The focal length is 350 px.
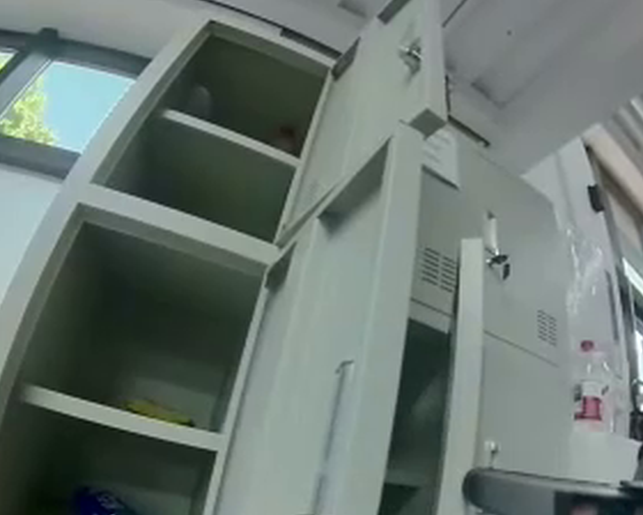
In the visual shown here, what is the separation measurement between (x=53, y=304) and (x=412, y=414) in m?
0.54

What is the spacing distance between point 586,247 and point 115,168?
1.28 metres

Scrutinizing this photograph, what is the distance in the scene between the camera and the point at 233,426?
0.32 metres

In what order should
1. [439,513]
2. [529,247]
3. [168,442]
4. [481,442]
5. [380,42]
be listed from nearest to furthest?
[439,513], [481,442], [380,42], [168,442], [529,247]

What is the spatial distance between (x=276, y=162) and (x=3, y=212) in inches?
42.82

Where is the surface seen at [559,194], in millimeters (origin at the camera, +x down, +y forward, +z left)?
(-451, 1958, -1437)

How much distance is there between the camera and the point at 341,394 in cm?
17.3

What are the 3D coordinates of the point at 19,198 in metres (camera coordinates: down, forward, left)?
(-0.267, 1.026, 1.045)

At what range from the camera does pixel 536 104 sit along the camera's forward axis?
1.54 m

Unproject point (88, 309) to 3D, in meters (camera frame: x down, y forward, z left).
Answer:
(0.069, 0.518, 0.391)

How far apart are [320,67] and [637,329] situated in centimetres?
338.3

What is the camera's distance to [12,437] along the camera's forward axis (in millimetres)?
283

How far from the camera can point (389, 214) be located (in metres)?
0.19

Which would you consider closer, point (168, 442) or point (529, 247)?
point (168, 442)

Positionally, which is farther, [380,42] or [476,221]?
[476,221]

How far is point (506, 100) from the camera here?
1696mm

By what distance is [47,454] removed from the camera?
16.69 inches

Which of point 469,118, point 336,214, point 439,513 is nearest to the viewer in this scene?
point 439,513

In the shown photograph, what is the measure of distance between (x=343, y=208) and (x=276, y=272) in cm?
15.0

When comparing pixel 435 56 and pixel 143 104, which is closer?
pixel 435 56

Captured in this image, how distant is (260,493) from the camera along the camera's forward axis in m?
0.19

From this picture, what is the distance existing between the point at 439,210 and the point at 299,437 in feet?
1.67

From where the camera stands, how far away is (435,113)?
0.26 m
